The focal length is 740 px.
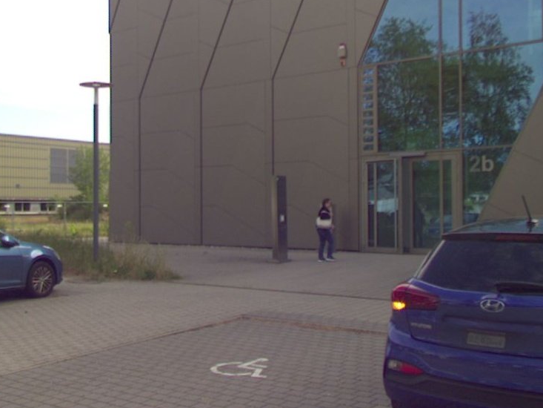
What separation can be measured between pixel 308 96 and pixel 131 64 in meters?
7.30

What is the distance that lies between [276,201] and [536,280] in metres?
13.2

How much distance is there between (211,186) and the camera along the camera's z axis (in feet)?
75.9

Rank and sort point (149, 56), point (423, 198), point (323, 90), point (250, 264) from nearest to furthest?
point (250, 264) < point (423, 198) < point (323, 90) < point (149, 56)

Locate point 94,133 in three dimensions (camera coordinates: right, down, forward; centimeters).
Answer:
(-397, -155, 1618)

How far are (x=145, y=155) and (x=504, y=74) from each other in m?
26.9

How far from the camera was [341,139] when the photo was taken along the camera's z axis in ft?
67.7

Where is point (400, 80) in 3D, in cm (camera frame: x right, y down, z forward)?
(733, -697, 4444)

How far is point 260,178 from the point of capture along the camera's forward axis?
2217 cm

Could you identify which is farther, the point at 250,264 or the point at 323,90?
the point at 323,90

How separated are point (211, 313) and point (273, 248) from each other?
11493mm

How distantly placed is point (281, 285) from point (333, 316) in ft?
11.6

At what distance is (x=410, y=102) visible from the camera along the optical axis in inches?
1737

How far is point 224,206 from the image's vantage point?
22.8m

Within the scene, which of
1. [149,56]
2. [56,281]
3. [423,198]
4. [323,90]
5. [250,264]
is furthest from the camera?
[149,56]

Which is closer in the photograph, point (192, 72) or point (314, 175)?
point (314, 175)

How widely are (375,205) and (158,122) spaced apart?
8.26m

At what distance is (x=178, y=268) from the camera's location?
17719mm

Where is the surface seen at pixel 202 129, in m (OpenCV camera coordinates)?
(-2.24, -2.32, 23.49)

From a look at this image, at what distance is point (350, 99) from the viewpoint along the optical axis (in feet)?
67.5

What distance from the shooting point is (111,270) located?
50.1 feet

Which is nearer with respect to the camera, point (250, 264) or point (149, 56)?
point (250, 264)

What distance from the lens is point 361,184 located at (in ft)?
66.9
